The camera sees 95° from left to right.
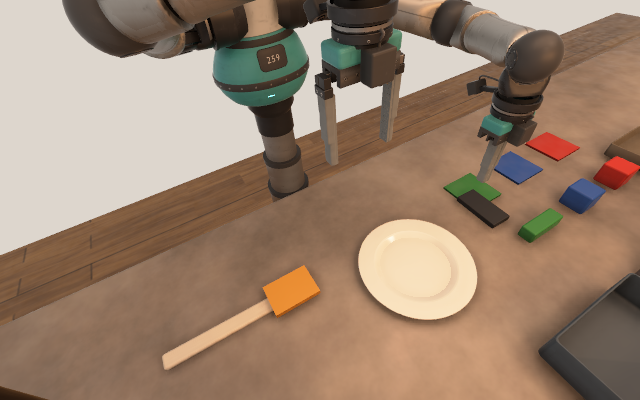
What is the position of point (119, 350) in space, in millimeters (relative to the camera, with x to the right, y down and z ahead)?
(-351, 263, 520)

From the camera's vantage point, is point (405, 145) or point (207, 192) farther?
point (207, 192)

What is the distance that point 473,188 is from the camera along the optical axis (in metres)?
0.71

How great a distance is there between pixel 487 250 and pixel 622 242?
0.851 feet

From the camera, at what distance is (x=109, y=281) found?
2.033ft

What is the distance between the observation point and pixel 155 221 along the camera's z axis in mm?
2020

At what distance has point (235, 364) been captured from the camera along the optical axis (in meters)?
0.49

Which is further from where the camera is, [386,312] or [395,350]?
[386,312]

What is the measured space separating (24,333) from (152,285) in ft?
0.76

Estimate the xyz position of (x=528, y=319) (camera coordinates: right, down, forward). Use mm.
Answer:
(351, 201, 500)

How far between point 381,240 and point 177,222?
175.6cm

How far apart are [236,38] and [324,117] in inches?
15.28

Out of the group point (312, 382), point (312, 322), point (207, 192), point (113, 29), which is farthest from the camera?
point (207, 192)

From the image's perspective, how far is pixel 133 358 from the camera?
1.669ft

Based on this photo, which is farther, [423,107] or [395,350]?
[423,107]

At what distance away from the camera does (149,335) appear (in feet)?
1.75

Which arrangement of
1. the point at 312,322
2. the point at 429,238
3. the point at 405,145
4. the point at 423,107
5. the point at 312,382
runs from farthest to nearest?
the point at 423,107 → the point at 405,145 → the point at 429,238 → the point at 312,322 → the point at 312,382

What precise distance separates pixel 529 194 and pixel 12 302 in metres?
2.50

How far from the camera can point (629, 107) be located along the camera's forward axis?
2.924ft

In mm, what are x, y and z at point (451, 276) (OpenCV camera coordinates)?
(247, 144, 558)

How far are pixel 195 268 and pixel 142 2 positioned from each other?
1.615ft

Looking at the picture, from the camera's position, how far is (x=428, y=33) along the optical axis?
0.65 m

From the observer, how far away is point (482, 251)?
59.6 centimetres
